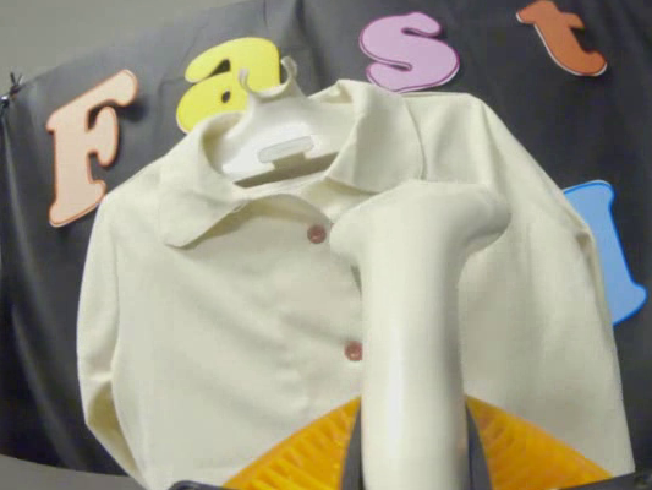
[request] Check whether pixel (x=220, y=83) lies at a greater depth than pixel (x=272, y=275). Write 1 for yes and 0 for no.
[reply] 1
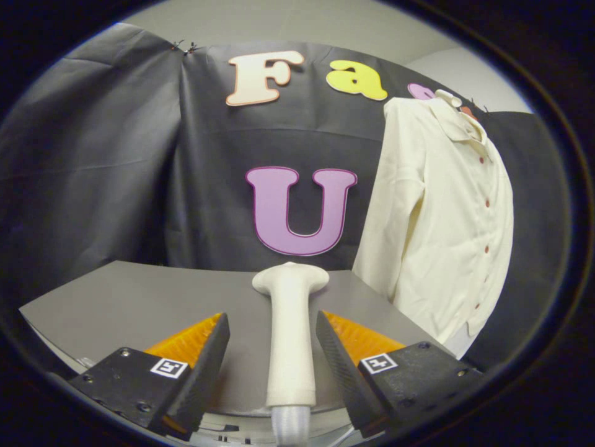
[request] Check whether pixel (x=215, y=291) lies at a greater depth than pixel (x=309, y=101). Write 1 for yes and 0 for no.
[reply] 0
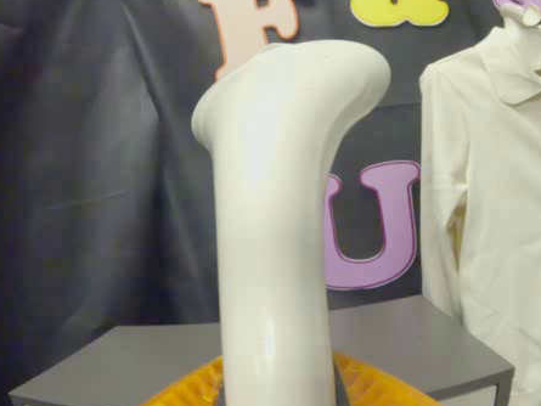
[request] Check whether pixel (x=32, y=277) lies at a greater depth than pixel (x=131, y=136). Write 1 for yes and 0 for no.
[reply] 0
